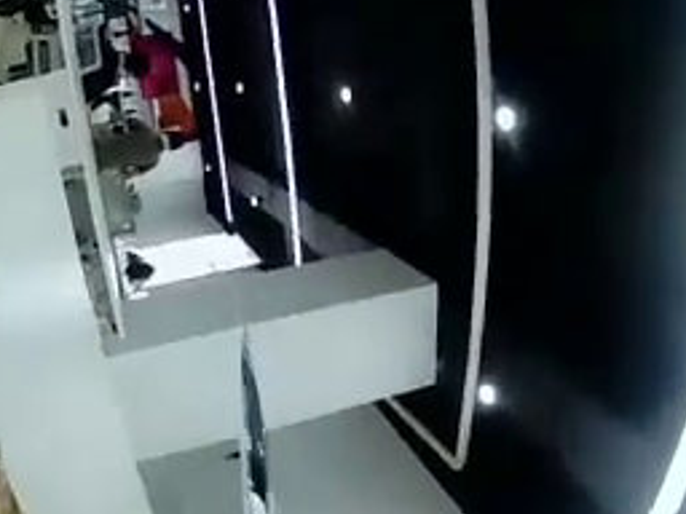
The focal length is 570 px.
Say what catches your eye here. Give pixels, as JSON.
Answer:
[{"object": "sachet", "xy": [253, 461]}]

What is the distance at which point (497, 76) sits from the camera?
2.725m

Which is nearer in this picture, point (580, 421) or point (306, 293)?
point (580, 421)

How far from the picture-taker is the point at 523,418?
300.1 cm

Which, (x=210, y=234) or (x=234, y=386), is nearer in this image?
(x=234, y=386)

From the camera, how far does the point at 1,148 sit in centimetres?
39.7

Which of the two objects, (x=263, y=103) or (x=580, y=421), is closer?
(x=580, y=421)

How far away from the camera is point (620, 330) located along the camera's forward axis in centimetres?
236.5

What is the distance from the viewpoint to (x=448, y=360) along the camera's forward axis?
140.28 inches

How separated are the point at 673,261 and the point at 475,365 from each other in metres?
1.491

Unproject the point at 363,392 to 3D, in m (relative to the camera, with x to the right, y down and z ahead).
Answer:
(0.129, 0.798, 3.303)

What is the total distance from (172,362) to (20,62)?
8.224ft

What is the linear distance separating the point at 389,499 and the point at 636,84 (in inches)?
110.88

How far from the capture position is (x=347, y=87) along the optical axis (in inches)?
162.08

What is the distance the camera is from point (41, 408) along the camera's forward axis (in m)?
0.346

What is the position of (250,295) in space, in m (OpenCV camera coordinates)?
(-0.526, 0.221, 3.200)

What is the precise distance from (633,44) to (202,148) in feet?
16.153

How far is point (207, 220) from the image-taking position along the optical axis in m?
6.057
